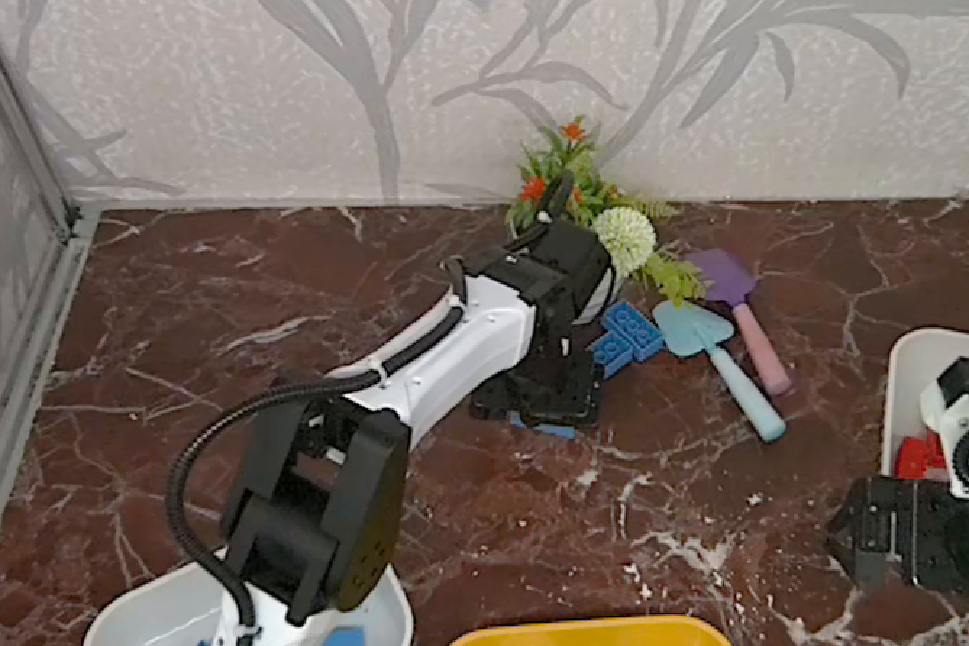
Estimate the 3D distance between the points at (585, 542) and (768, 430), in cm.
21.2
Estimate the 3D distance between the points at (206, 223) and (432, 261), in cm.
26.7
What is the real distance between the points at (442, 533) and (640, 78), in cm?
52.4
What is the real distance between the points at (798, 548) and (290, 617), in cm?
50.9
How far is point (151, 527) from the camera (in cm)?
97.6
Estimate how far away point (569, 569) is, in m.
0.947
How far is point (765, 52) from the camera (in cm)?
112.4
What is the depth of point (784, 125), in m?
1.191
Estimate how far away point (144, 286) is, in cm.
116.8
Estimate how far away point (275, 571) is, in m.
0.640
